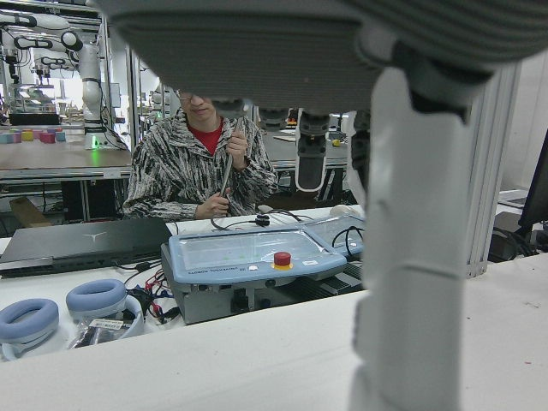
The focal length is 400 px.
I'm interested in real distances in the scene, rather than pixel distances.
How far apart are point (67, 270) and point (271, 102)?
2.853 feet

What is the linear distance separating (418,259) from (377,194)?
1.5 centimetres

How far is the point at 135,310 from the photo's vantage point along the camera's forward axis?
639 millimetres

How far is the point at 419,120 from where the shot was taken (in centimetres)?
7.2

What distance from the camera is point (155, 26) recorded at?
79 mm

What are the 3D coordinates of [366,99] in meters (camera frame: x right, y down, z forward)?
(0.023, -0.026, 0.099)

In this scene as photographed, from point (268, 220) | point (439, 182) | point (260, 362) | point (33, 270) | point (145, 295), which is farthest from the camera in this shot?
point (268, 220)

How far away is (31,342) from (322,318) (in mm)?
416

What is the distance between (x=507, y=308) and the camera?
1.906 ft

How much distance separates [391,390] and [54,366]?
0.459 meters

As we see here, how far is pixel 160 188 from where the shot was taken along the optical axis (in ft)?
4.066

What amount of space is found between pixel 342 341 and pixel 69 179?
186.4cm

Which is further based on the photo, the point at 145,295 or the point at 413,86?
the point at 145,295

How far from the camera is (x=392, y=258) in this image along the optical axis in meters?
0.077

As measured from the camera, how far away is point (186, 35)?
0.080 meters

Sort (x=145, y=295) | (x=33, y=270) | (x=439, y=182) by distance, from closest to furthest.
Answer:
(x=439, y=182) → (x=145, y=295) → (x=33, y=270)

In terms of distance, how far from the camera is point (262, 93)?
0.098 metres

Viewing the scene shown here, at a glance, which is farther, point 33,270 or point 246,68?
point 33,270

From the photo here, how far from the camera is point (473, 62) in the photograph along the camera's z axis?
2.63 inches

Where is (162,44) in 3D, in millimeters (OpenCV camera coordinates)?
(-24, -34, 84)

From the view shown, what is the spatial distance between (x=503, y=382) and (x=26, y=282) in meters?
0.826

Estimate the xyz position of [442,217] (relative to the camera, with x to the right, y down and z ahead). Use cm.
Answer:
(3.0, 0.3, 7.2)

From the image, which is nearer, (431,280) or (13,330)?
(431,280)
